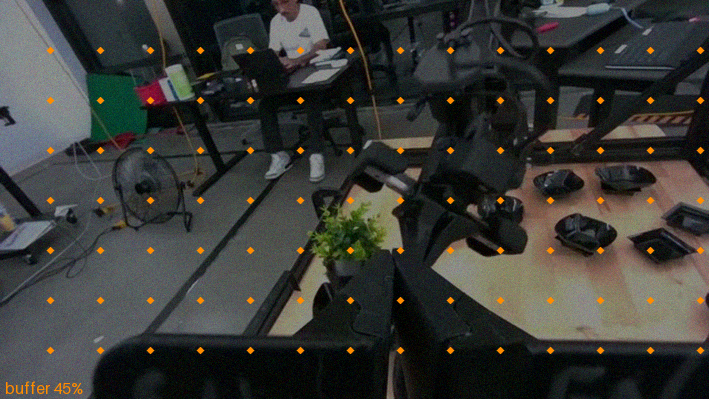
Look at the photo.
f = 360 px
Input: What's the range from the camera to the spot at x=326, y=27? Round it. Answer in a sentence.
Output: The spot at x=326, y=27 has a depth from the camera of 2.7 meters.
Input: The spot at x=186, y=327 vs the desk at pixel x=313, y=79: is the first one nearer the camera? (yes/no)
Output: Yes
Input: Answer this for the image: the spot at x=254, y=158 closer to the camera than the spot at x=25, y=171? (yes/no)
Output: Yes
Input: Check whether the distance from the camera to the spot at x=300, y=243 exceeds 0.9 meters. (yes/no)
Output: Yes
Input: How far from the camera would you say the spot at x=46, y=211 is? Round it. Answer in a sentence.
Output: The spot at x=46, y=211 appears at a camera distance of 2.9 meters.
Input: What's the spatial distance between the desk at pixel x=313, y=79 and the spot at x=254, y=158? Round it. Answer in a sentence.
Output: The actual distance between the desk at pixel x=313, y=79 and the spot at x=254, y=158 is close to 1.3 meters.
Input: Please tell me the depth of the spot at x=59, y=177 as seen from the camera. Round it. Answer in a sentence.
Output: By my estimate, the spot at x=59, y=177 is 3.5 meters from the camera.
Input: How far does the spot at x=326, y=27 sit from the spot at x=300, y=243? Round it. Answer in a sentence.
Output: The spot at x=326, y=27 lies at a distance from the spot at x=300, y=243 of about 1.7 meters.
